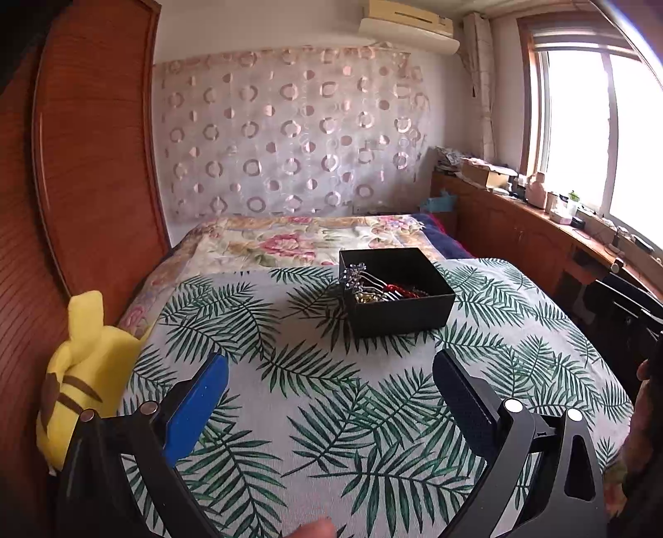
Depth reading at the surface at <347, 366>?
Around 0.3m.
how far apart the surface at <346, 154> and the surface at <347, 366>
Around 2.0m.
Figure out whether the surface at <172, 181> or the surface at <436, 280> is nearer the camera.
The surface at <436, 280>.
